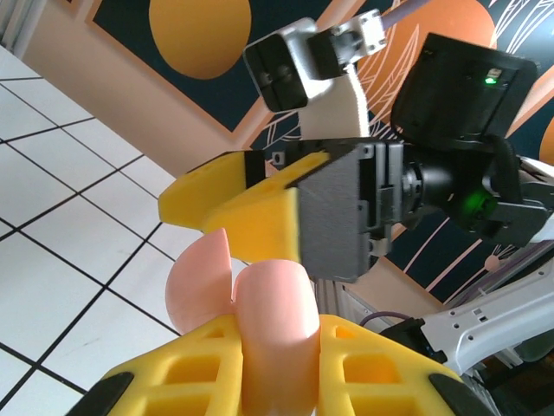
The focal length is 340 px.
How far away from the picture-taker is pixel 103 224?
0.414 m

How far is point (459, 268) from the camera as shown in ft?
2.368

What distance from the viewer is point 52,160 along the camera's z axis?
0.435 meters

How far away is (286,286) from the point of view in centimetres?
8.1

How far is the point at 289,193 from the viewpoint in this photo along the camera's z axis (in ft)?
0.422

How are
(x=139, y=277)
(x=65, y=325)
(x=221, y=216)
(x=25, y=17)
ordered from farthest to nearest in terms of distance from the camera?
1. (x=25, y=17)
2. (x=139, y=277)
3. (x=65, y=325)
4. (x=221, y=216)

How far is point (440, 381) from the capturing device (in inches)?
2.37

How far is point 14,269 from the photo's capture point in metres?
0.302

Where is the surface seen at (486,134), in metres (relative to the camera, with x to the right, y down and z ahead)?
(0.136, -0.048, 0.218)

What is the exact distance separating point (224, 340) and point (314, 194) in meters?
0.074

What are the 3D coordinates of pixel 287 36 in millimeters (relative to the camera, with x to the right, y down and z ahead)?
(6, -86, 170)

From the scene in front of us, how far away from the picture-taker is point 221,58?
60.3 centimetres

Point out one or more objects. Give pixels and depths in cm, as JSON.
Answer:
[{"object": "pink case", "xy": [273, 316], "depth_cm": 7.6}]

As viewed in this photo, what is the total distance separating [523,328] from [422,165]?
28.1 cm

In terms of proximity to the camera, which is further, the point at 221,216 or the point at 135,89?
the point at 135,89

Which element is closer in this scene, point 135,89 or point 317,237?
point 317,237

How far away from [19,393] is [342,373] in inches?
11.10

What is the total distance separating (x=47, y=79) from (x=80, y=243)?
0.439 metres
